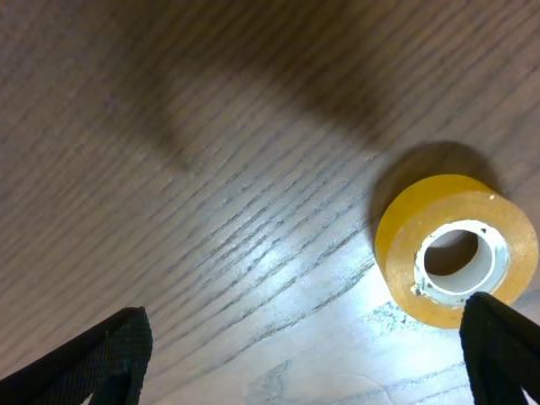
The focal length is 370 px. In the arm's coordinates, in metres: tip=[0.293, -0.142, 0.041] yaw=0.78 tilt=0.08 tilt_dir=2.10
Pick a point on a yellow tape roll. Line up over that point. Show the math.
Yellow tape roll: pixel (447, 204)
Where the gripper would land: (288, 242)
Gap right in the picture: about 0.052 m
Gap up in the picture: about 0.023 m
Picture right, in the arm's axes = (cos(yaw), sin(yaw)) = (cos(0.78), sin(0.78)) = (0.711, 0.703)
Picture up, in the arm's axes = (-sin(yaw), cos(yaw)) = (-0.703, 0.711)
Move = gap right * picture right + gap up * picture up = 0.052 * (0.711, 0.703) + 0.023 * (-0.703, 0.711) = (0.021, 0.053) m
New position = tip + move = (0.293, -0.142) + (0.021, 0.053) = (0.314, -0.089) m
Distance to move = sqrt(0.021^2 + 0.053^2) = 0.057 m
Lined up to begin with (within 0.02 m)? 0.057 >= 0.02, so no
